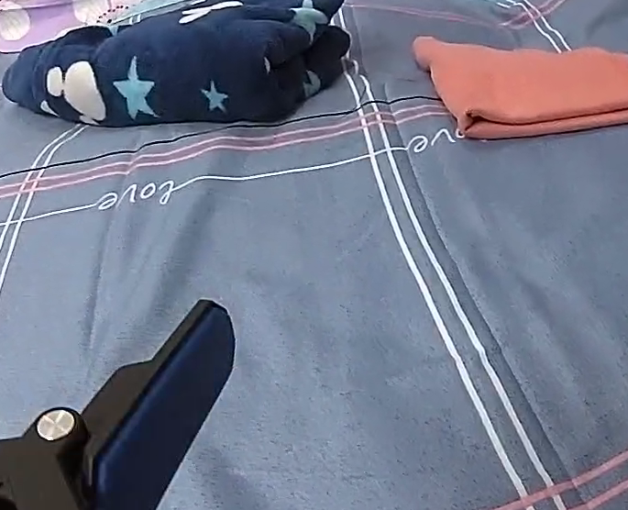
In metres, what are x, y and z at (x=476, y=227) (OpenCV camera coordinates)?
(0.105, -0.017, 0.358)

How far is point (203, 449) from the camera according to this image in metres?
0.268

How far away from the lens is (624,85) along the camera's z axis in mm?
414

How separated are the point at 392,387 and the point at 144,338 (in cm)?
14.6

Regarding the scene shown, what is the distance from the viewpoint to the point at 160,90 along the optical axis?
48.8 centimetres

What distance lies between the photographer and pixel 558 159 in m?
0.390

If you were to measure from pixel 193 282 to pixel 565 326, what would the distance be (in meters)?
0.224

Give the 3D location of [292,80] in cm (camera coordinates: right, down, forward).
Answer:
(-2.2, -15.5, 49.3)

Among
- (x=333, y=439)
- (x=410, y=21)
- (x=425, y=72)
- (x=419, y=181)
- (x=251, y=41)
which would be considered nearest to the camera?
(x=333, y=439)

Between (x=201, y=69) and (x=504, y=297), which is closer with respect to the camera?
(x=504, y=297)

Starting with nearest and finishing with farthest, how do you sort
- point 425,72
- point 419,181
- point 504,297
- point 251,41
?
1. point 504,297
2. point 419,181
3. point 251,41
4. point 425,72

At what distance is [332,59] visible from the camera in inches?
22.08

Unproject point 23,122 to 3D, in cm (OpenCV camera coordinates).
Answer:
(-34.9, -13.0, 58.8)

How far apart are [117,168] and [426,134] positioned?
0.861 feet

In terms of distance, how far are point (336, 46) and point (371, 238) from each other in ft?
0.960

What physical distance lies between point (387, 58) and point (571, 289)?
1.361 ft

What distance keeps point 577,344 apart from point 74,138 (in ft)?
1.580

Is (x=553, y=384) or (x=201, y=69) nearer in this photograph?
(x=553, y=384)

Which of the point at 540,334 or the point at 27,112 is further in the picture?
the point at 27,112

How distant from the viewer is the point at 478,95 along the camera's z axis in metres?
0.436

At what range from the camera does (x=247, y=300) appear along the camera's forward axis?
1.122ft

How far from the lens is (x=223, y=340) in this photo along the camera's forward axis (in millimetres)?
118

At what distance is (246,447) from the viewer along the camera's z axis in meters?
0.268
